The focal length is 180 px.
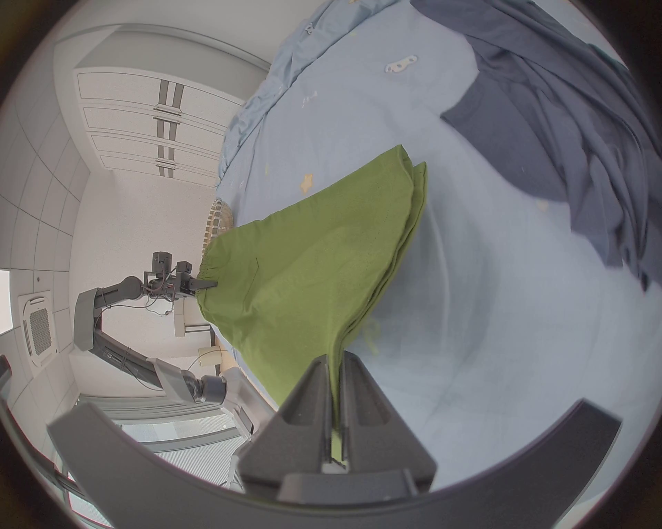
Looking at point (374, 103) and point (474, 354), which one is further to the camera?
point (374, 103)

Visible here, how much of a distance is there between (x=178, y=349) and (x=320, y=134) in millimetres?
3967

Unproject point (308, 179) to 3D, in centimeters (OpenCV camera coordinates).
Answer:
(-3.6, -14.0, 27.4)

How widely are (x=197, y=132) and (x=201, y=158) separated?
0.42 m

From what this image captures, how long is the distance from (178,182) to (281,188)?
8.395 feet

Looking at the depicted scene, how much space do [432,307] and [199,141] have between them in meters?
2.03

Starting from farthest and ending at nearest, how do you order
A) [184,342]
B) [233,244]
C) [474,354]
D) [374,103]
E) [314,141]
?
[184,342] → [233,244] → [314,141] → [374,103] → [474,354]

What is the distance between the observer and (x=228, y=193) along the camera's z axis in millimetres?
765

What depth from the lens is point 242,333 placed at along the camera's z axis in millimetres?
286

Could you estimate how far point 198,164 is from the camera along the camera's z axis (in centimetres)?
152.6

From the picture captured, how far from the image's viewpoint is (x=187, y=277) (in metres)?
0.38

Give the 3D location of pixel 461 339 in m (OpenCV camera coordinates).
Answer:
(0.101, 0.056, 0.111)

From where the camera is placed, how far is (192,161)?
1449 millimetres

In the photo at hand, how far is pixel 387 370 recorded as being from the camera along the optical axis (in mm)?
152

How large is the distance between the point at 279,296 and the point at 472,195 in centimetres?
23.9

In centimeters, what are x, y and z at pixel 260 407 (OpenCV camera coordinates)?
(-16.5, 33.6, 33.7)

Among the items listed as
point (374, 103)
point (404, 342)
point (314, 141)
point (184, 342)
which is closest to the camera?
point (404, 342)

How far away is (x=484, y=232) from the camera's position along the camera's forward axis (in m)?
0.11

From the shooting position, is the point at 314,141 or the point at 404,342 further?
the point at 314,141

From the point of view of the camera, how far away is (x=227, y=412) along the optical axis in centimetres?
38.1

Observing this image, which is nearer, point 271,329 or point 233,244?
point 271,329

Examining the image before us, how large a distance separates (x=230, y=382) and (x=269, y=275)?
41.6 cm

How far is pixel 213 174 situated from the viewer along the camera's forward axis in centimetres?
175.3
